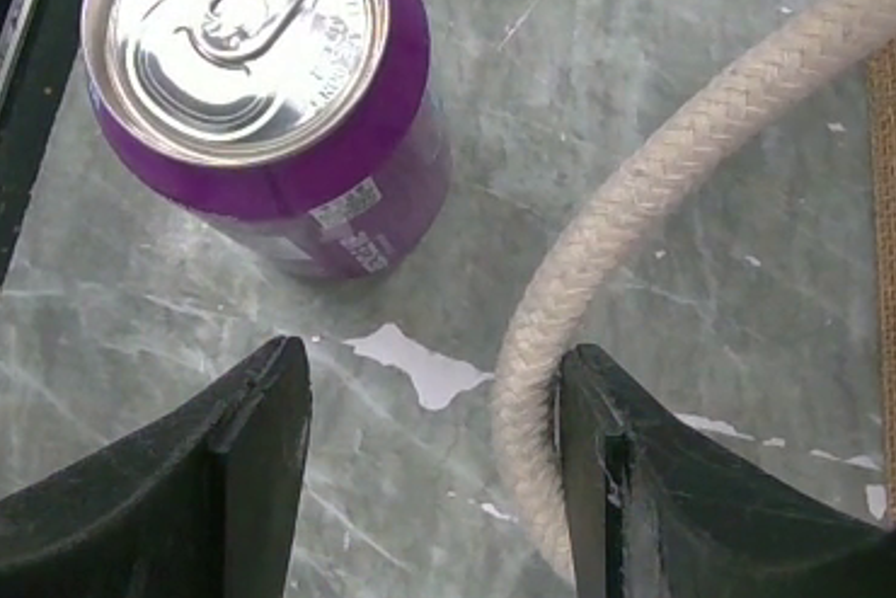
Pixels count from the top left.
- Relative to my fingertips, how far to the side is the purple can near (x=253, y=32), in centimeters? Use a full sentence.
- Centering the tool tip on the purple can near (x=253, y=32) calls for a sideways translation of 3.4 cm to the left.
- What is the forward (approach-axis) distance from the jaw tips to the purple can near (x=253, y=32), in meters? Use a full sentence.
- Looking down the gripper's axis, the fingertips are behind the purple can near (x=253, y=32) by 0.050 m.
